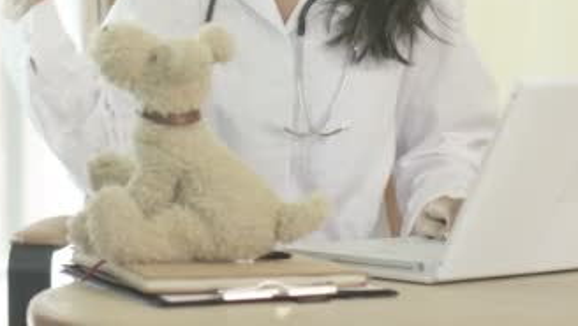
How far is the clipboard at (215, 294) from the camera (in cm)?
256.5
